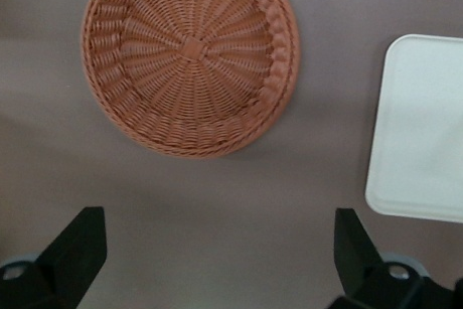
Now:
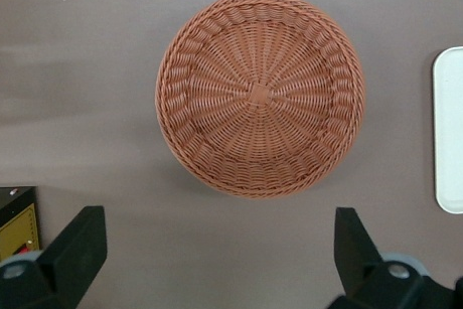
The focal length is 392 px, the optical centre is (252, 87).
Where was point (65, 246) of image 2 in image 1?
on the gripper
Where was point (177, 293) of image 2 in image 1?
hidden
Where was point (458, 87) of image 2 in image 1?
[411, 79]
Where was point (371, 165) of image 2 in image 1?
[303, 146]
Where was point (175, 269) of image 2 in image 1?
hidden
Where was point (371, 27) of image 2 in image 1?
out of view
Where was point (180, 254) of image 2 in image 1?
[96, 197]
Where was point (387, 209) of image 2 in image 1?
[311, 195]
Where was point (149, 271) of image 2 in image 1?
[65, 208]
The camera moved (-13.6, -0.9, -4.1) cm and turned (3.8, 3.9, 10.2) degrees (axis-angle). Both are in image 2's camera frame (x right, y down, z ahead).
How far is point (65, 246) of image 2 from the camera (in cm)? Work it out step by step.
Same point in image 1: it moves with the camera, so can't triangulate
Depth: about 11.8 cm
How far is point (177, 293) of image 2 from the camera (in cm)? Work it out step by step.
Same point in image 1: hidden, so can't triangulate
Depth: about 64.5 cm
